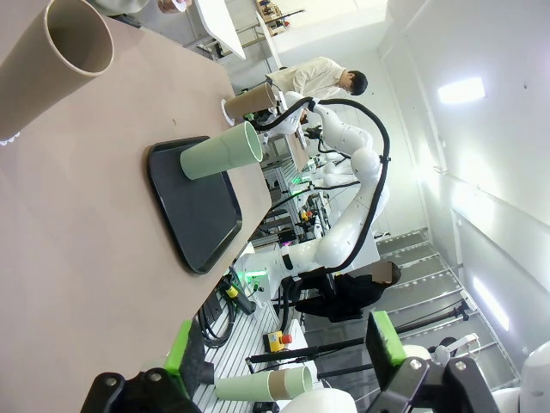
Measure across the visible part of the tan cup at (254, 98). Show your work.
True size ≈ 17.4 cm
Opposite edges: (225, 109), (274, 92)
Size in pixels = √((274 - 225)² + (109 - 92)²) = 52 px
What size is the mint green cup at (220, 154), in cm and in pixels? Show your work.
True size ≈ 17.1 cm
Opposite edges: (183, 169), (258, 139)
Size in pixels = √((258 - 183)² + (169 - 139)²) = 81 px
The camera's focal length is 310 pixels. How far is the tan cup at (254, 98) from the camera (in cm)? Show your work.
Depth = focal length · true size / size in pixels = 310 · 17.4 / 52 = 103.7 cm
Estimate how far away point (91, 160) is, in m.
0.384
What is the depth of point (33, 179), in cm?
28.0
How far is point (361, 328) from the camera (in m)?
3.782
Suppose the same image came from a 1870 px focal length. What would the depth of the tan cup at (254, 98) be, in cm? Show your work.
Depth = focal length · true size / size in pixels = 1870 · 17.4 / 52 = 625.7 cm
